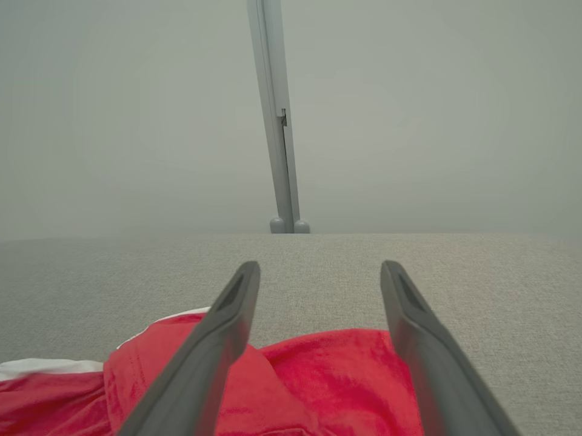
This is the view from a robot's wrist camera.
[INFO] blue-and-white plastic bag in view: False.
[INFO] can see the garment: True.
